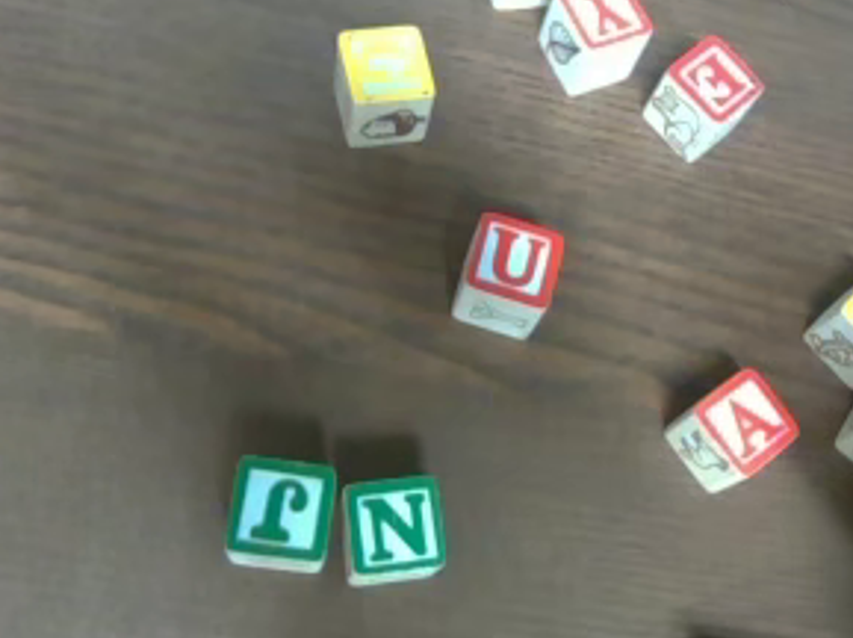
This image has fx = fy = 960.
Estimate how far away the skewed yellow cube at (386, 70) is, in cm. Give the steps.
True span ≈ 4.0 cm
Endpoints: (386, 28), (386, 143)
Span in pixels = 143 - 28 = 115 px
Distance from the camera = focal length × true span / span in pixels = 960 × 4.0 / 115 = 33.4 cm
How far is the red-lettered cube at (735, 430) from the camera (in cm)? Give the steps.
True span ≈ 3.9 cm
Endpoints: (689, 466), (779, 398)
Span in pixels = √((779 - 689)² + (466 - 398)²) = 113 px
Distance from the camera = focal length × true span / span in pixels = 960 × 3.9 / 113 = 33.1 cm
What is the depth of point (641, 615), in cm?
33.9
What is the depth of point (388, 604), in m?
0.322
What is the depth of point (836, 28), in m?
0.430
